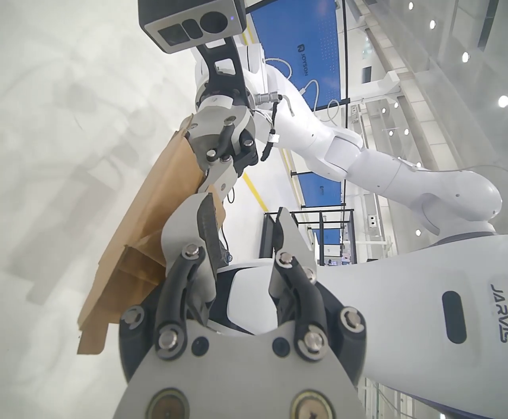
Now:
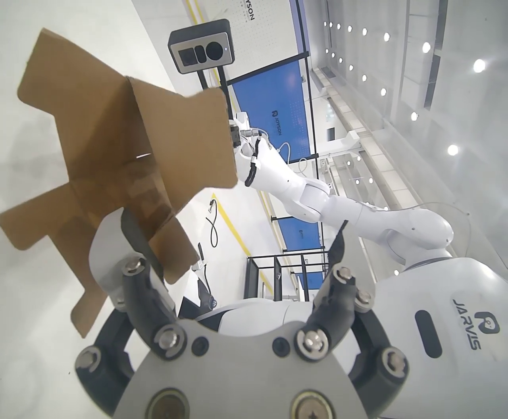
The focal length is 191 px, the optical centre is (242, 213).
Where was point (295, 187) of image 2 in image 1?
[320, 141]
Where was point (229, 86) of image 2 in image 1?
[246, 16]
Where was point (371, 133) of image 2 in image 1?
[414, 75]
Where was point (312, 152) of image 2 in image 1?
[342, 97]
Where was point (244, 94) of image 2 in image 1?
[265, 23]
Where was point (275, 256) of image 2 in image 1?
[293, 212]
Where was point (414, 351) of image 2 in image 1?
[434, 334]
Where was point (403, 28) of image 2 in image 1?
out of view
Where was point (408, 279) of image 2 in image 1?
[441, 253]
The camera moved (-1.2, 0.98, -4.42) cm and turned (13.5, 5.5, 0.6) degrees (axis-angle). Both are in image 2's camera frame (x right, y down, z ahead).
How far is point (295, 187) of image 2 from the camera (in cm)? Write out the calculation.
Same point in image 1: (320, 141)
Lens distortion: small
Corrected for the turn = (320, 141) rotated by (-13.5, -5.5, -0.6) degrees = (295, 190)
Parallax in y = 190 - 187 = 3 px, too small to triangulate
Depth ≈ 41.8 cm
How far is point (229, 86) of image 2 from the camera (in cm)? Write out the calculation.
Same point in image 1: (246, 16)
Lens distortion: too large to triangulate
Depth ≈ 272.9 cm
